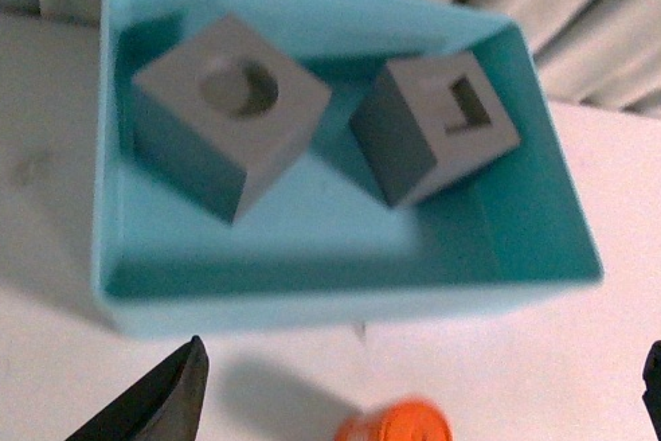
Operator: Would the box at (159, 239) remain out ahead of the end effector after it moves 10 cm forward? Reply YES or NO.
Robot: YES.
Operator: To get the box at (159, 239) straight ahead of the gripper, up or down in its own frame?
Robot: Down.
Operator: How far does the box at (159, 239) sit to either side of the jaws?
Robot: 14.7 cm to the left.
